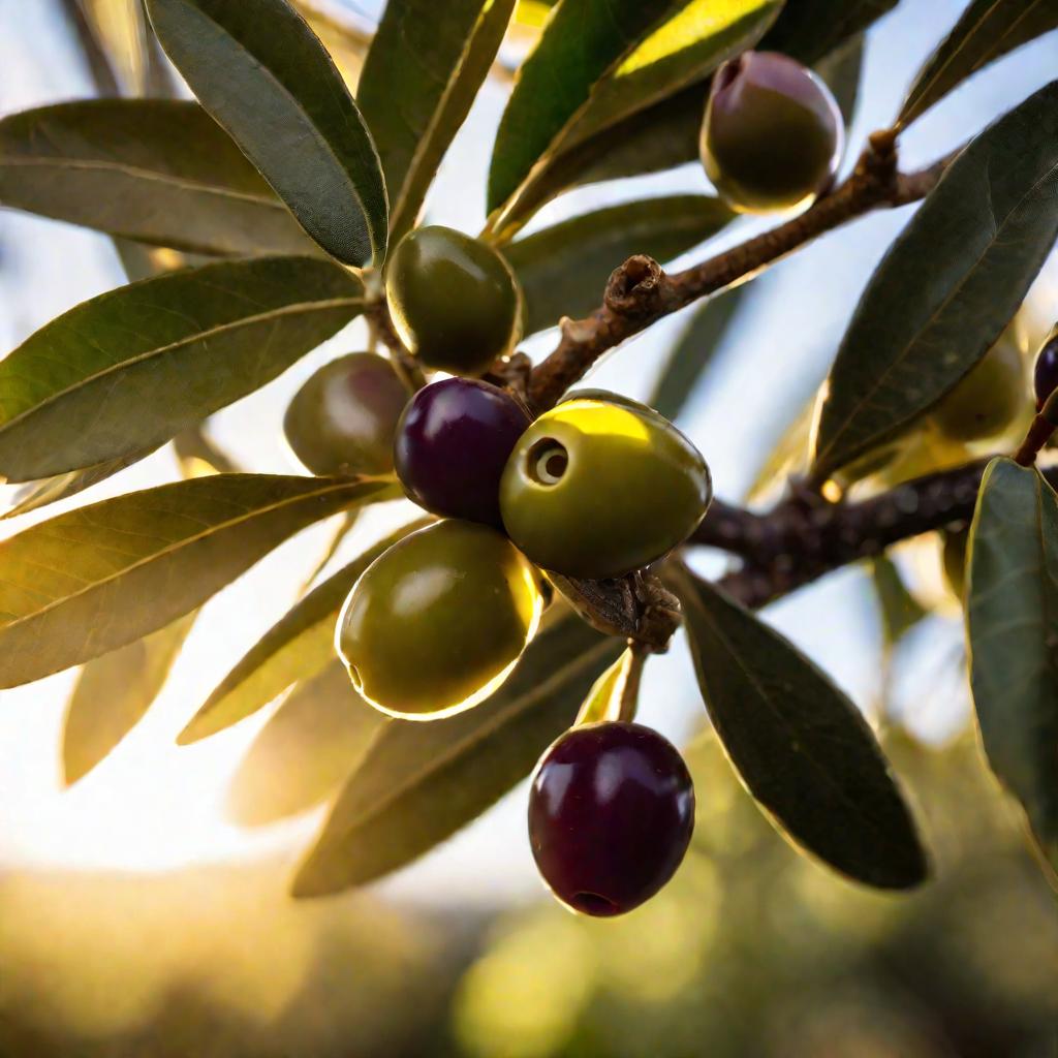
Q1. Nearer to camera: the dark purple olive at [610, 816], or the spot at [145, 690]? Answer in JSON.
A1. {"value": "dark purple olive at [610, 816]"}

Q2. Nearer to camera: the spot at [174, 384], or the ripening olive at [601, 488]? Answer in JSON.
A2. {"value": "ripening olive at [601, 488]"}

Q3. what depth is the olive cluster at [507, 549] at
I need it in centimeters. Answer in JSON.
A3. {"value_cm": 16.0}

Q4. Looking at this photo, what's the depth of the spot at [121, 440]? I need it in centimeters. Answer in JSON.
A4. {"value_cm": 16.2}

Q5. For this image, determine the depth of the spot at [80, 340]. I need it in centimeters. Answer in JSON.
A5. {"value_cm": 16.1}

